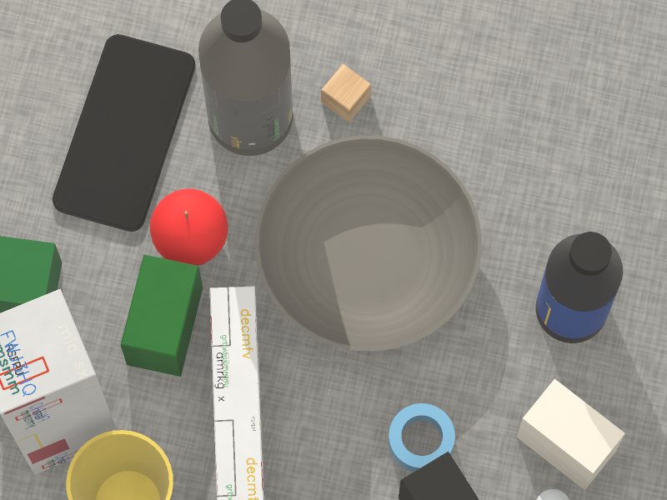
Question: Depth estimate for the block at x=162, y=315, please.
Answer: That's 6.0 ft.

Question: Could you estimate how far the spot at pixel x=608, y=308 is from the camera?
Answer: Its depth is about 6.0 ft.

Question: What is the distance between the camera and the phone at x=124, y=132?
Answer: The camera is 6.4 ft from the phone at x=124, y=132.

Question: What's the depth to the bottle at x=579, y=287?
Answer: The bottle at x=579, y=287 sits about 5.8 ft away.

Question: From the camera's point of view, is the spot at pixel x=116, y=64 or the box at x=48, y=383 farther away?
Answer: That's the spot at pixel x=116, y=64.

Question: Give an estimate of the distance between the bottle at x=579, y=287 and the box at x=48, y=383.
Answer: 1.3 ft

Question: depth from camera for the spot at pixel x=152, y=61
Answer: Its depth is about 6.4 ft.

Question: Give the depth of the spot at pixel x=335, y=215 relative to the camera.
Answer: It's roughly 6.3 ft from the lens.

